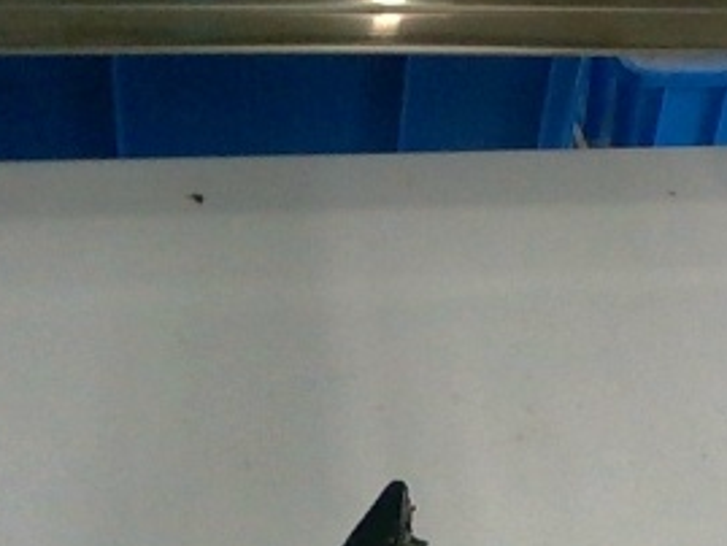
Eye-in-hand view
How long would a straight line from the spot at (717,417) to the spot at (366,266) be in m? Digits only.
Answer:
0.146
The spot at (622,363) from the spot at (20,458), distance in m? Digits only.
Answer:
0.209
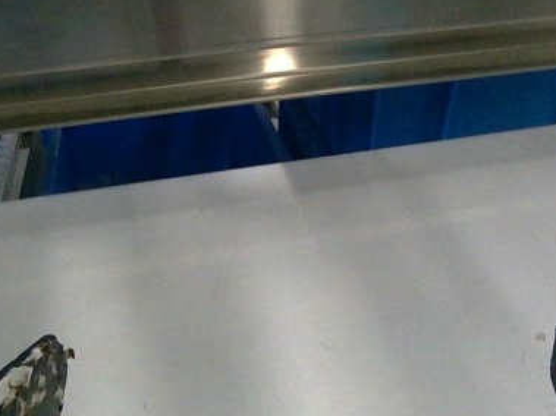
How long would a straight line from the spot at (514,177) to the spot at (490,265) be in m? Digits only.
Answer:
0.094
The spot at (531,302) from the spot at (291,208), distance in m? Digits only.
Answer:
0.157
